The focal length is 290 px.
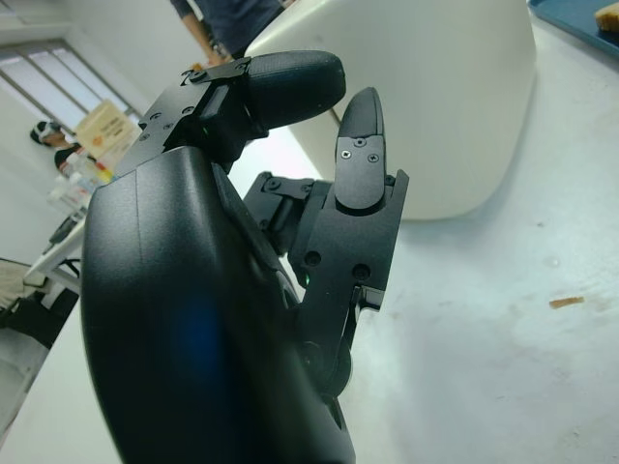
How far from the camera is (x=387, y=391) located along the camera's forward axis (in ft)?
0.559

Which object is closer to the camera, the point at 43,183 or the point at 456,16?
the point at 456,16

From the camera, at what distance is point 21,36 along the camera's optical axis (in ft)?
8.777

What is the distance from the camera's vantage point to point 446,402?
0.151m

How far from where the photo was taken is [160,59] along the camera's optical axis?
3315 millimetres

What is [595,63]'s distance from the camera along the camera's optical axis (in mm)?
237

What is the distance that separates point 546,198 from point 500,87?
0.266 feet

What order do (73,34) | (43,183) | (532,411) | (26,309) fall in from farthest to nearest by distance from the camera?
(73,34), (43,183), (26,309), (532,411)

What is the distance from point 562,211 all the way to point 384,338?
13.9cm

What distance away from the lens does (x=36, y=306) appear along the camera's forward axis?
1490mm

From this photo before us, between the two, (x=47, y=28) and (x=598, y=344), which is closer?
(x=598, y=344)

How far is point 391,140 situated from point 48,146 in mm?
3079

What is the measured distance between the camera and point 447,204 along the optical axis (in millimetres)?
201

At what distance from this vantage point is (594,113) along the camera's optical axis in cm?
20.9

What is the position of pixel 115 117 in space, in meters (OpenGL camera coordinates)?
(-0.877, 0.503, -1.344)

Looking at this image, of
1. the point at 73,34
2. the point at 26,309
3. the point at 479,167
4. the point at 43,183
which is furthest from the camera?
the point at 73,34

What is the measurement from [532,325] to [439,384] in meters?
0.059

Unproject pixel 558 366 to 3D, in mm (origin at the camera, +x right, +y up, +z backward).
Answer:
(124, -69, -135)

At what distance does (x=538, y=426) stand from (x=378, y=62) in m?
0.190

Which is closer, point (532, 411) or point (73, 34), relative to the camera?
point (532, 411)

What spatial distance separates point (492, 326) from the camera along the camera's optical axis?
0.162m

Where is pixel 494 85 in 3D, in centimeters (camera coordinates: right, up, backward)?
(12.4, 9.0, -18.4)

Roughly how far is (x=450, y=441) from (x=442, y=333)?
0.178 ft
